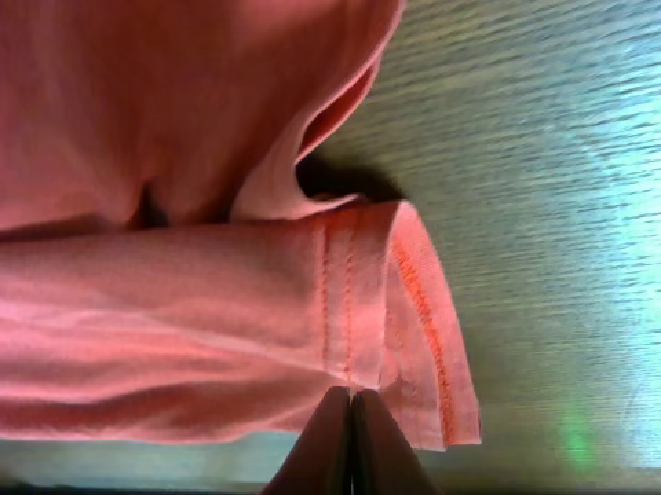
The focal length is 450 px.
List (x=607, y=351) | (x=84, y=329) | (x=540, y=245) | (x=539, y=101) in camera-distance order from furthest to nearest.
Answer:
1. (x=84, y=329)
2. (x=607, y=351)
3. (x=540, y=245)
4. (x=539, y=101)

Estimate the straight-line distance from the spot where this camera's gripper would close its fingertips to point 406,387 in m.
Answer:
0.055

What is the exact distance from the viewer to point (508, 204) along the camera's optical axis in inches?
4.43

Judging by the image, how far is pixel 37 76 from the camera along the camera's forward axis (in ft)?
0.373

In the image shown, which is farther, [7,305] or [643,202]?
[7,305]

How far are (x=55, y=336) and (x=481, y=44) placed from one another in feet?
0.575

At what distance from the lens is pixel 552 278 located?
4.91 inches

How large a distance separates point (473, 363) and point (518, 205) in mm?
67

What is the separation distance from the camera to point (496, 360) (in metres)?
0.152

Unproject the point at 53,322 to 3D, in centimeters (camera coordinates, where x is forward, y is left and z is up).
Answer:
(16.0, 9.7, -2.6)

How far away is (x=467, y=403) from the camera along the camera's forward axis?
14.9 centimetres

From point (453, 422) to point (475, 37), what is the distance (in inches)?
4.77

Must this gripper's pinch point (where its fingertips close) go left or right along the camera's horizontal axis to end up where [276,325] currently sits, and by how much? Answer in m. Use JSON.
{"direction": "left", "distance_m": 0.019}

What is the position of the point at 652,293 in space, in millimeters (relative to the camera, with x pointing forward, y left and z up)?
(121, -91, -13)

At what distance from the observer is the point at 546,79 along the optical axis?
92 mm

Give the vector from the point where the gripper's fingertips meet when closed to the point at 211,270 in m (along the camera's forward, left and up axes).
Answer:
(0.028, 0.036, 0.028)

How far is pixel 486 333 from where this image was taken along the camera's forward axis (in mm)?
144

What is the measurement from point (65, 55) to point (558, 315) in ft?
0.495

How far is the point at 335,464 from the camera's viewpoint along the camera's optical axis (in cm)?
6.2

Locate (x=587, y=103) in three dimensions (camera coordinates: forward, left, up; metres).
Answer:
(0.093, -0.056, 0.031)

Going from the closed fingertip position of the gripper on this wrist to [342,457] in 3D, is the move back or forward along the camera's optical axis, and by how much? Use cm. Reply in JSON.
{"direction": "back", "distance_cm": 2.8}

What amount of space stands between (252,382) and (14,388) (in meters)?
0.113

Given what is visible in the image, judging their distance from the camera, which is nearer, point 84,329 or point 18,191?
point 18,191

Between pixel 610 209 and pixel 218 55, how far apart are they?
0.334 feet

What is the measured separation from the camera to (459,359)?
0.141 metres

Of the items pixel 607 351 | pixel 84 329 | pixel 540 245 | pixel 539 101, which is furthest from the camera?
pixel 84 329

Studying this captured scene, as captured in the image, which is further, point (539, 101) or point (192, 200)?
point (192, 200)
